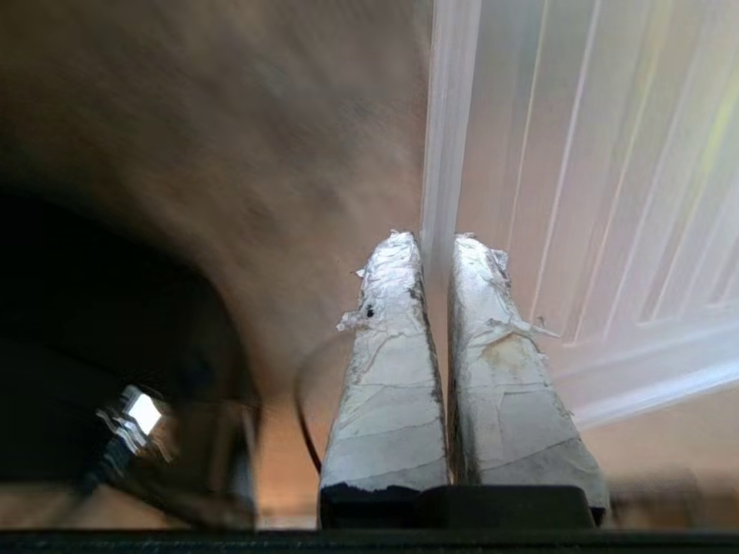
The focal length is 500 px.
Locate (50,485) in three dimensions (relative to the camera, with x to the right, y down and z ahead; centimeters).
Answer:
(-16.4, 10.7, 26.1)

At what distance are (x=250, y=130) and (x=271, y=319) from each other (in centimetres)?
26.0

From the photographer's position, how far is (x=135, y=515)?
0.318 m

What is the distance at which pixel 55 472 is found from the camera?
0.262 meters

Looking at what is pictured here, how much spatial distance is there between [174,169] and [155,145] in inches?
0.97

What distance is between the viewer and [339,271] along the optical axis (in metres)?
0.498

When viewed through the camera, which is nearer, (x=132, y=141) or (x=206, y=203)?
(x=132, y=141)

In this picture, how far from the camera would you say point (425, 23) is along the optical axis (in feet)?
1.013

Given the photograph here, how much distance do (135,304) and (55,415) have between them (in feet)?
0.360

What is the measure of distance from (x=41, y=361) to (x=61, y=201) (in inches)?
7.94

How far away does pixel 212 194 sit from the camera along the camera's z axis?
417 millimetres

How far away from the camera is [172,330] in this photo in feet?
1.227

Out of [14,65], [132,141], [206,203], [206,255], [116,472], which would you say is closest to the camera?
[116,472]

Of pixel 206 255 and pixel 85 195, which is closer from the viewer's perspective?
pixel 85 195

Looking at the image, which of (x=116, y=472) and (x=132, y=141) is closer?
(x=116, y=472)

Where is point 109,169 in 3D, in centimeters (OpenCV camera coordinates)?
(-20.3, -8.4, 39.9)

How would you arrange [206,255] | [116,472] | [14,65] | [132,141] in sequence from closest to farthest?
[116,472]
[14,65]
[132,141]
[206,255]

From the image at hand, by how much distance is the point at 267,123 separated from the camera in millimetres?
361

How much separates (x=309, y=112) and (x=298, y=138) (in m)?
0.024

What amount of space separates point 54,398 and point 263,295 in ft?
0.890

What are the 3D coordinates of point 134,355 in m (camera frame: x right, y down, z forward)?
(-0.153, 0.052, 0.330)

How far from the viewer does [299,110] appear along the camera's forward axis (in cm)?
35.1

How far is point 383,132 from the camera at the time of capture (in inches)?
14.39
